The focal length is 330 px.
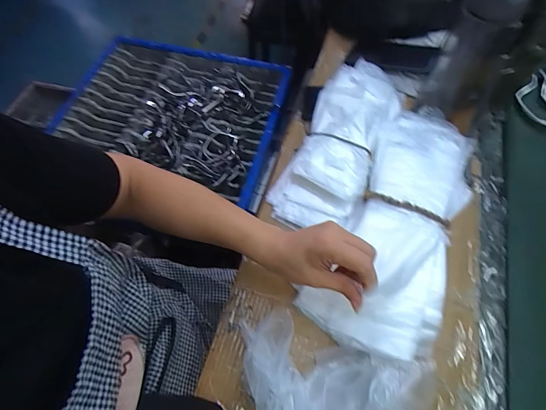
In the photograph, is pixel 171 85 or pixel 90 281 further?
pixel 171 85

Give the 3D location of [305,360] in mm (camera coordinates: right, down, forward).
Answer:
(41, 194, 411)

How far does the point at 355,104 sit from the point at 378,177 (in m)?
0.13

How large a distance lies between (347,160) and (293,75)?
0.75 meters

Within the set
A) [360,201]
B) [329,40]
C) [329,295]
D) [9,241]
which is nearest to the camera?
[9,241]

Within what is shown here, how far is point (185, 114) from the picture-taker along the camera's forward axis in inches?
33.70

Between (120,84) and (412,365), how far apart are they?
3.296 feet

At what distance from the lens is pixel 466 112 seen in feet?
1.90

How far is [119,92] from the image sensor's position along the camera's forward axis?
94.9 centimetres

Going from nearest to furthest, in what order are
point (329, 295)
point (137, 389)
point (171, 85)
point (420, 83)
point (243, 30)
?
point (137, 389) → point (329, 295) → point (420, 83) → point (171, 85) → point (243, 30)

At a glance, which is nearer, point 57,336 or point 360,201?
point 57,336

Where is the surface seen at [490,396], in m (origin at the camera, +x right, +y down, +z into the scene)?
(0.254, 0.224, 0.384)

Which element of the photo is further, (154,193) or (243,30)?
(243,30)

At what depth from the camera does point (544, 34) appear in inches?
18.45

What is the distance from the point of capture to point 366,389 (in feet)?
1.19

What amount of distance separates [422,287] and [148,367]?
34.1 centimetres

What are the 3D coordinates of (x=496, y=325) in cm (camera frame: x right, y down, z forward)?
(28.6, 15.4, 42.1)

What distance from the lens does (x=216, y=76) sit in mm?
929

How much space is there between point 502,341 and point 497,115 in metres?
0.38

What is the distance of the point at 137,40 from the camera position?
1.03m

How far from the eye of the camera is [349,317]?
0.41 meters

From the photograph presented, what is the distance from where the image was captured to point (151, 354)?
39.5 cm

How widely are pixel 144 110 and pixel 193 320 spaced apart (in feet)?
2.05
